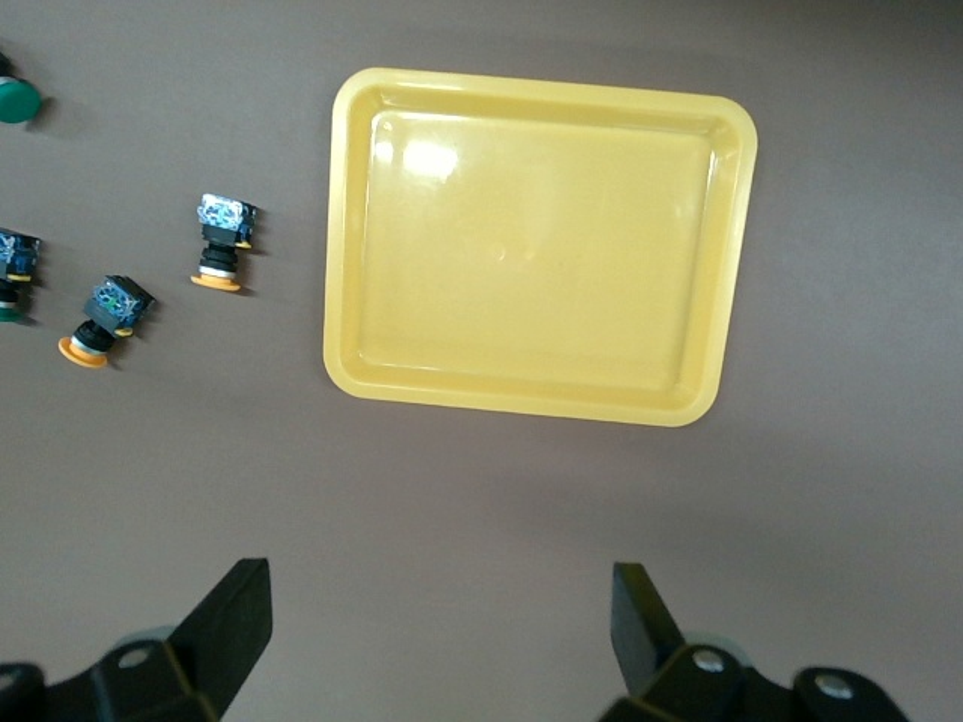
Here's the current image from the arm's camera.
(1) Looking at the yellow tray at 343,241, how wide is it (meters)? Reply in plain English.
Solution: Best guess: 0.335 m.
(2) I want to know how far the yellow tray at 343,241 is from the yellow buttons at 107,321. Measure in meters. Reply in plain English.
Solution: The distance is about 0.219 m.
